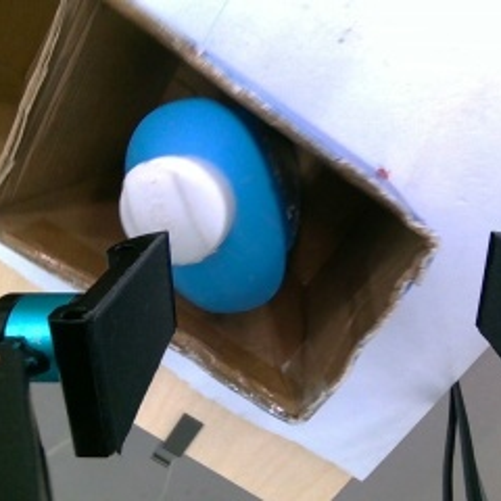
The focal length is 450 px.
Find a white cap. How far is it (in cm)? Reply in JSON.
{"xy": [176, 201], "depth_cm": 13.7}
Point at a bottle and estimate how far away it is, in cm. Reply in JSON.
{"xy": [203, 186], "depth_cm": 13.5}
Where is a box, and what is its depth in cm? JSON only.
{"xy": [3, 90], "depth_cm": 29.3}
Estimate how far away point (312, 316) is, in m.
0.268
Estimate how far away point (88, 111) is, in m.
0.207
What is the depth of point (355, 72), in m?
0.302
